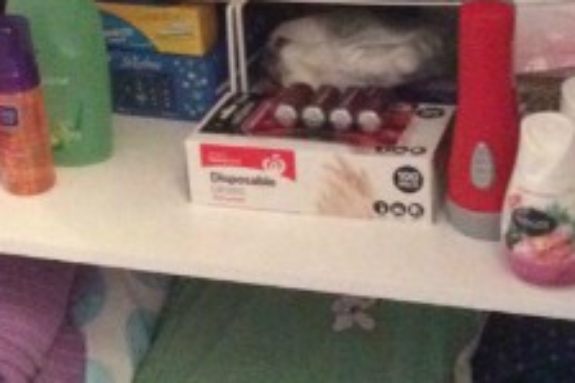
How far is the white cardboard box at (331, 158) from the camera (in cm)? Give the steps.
Edges: (184, 141), (443, 163)
Real size ≈ 21.2 cm
Size in the image = √((443 − 184)² + (163 − 141)²) = 260 px
Focal length ≈ 1200 px
Distance from the camera = focal length × real size / size in the image = 1200 × 21.2 / 260 = 97.8 cm
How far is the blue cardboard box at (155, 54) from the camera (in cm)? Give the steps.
Edges: (108, 59), (225, 59)
Real size ≈ 11.3 cm
Size in the image = 225 − 108 = 117 px
Distance from the camera = focal length × real size / size in the image = 1200 × 11.3 / 117 = 115.9 cm
